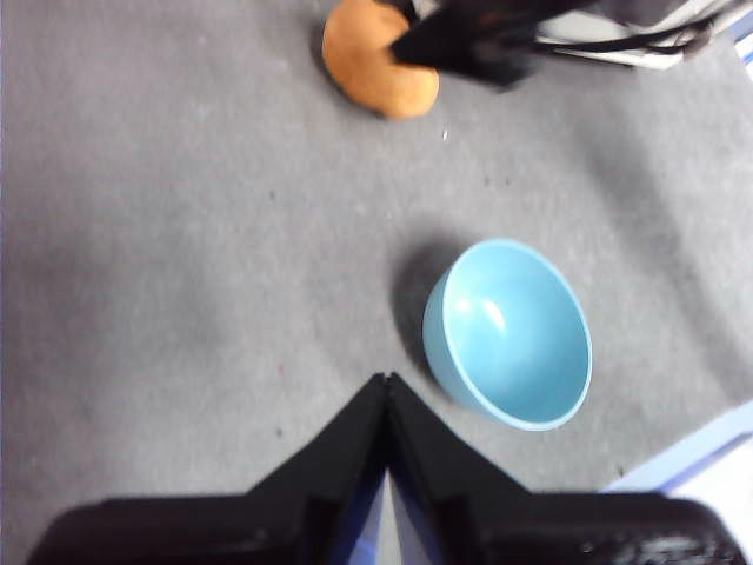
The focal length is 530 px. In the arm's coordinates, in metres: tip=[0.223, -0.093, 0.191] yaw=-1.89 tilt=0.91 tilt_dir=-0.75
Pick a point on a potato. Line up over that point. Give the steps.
Potato: pixel (377, 64)
Spot straight below the gripper: (216, 480)
Offset right in the image ≈ 0.064 m
Offset up in the image ≈ 0.270 m
Image right, in the arm's axes = (cos(yaw), sin(yaw)) = (cos(-1.89), sin(-1.89)) = (-0.314, -0.949)
Image up, in the arm's axes = (-sin(yaw), cos(yaw)) = (0.949, -0.314)
Move = offset right · image right + offset up · image up = 0.064 · (-0.314, -0.949) + 0.270 · (0.949, -0.314) = (0.236, -0.146) m
Target = tip + move = (0.223, -0.093) + (0.236, -0.146) = (0.459, -0.239) m
Length of the move = √(0.236² + (-0.146)²) = 0.278 m
Lined up before moving (within 0.02 m)? 0.278 ≥ 0.02, so no
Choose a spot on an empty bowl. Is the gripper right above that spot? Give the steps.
Empty bowl: pixel (512, 336)
Spot straight below the gripper: (216, 480)
Offset right in the image ≈ 0.191 m
Offset up in the image ≈ 0.103 m
Image right, in the arm's axes = (cos(yaw), sin(yaw)) = (cos(-1.89), sin(-1.89)) = (-0.314, -0.949)
Image up, in the arm's axes = (-sin(yaw), cos(yaw)) = (0.949, -0.314)
Move = offset right · image right + offset up · image up = 0.191 · (-0.314, -0.949) + 0.103 · (0.949, -0.314) = (0.038, -0.214) m
Target = tip + move = (0.223, -0.093) + (0.038, -0.214) = (0.261, -0.307) m
Length of the move = √(0.038² + (-0.214)²) = 0.217 m
Lined up (within 0.02 m)? 0.217 ≥ 0.02, so no
